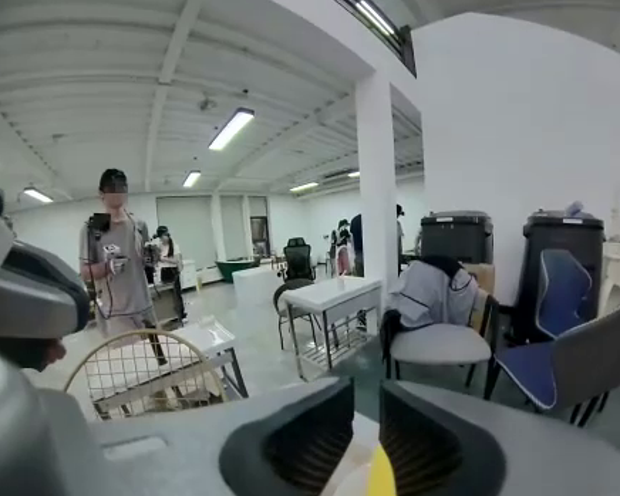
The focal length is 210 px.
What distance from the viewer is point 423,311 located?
99.0cm

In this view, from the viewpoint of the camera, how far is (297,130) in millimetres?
3067

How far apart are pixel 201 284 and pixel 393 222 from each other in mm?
5551

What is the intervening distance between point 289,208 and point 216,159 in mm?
2232

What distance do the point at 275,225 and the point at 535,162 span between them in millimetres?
5327

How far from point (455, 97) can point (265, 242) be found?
5202mm

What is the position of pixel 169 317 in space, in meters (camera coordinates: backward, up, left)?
(-2.848, -0.918, 2.035)

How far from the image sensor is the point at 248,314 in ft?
11.263

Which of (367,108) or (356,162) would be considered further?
(356,162)

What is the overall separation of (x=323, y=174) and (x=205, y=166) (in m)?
2.616

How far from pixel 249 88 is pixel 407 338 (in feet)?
9.114

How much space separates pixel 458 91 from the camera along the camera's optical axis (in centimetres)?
170.4

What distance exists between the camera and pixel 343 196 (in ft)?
17.399

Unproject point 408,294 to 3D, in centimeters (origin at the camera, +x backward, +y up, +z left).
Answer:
(-99.5, -23.7, -50.1)

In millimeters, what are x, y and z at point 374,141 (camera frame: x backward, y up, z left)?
(-1652, 897, -496)

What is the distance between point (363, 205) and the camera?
70.44 inches

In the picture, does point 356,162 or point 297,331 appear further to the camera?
point 356,162

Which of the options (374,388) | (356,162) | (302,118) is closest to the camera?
(374,388)

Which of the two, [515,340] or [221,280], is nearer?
[515,340]

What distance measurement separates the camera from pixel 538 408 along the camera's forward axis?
11.29 inches

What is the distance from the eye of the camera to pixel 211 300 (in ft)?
14.691

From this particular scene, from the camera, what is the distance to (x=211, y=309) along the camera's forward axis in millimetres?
3908

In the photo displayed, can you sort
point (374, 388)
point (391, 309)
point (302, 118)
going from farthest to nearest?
point (302, 118) > point (374, 388) > point (391, 309)
